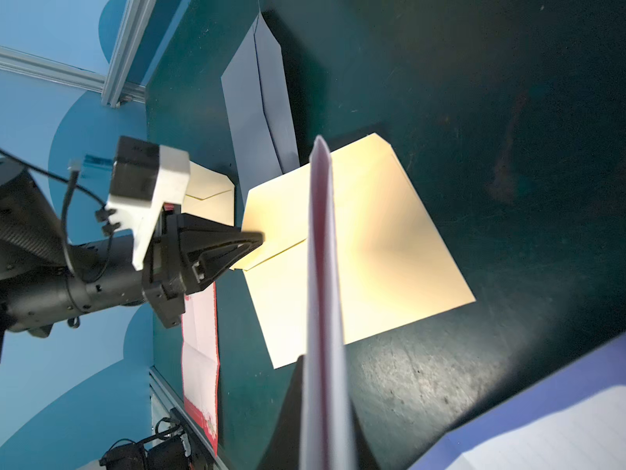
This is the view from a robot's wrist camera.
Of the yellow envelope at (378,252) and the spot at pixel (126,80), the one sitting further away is the spot at pixel (126,80).
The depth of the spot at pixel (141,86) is 694mm.
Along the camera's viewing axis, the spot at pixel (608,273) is 123mm out.
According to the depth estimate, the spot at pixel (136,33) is 503mm from the camera.
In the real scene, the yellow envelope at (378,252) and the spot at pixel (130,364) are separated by 790mm, point to point.
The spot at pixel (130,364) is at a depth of 701mm.
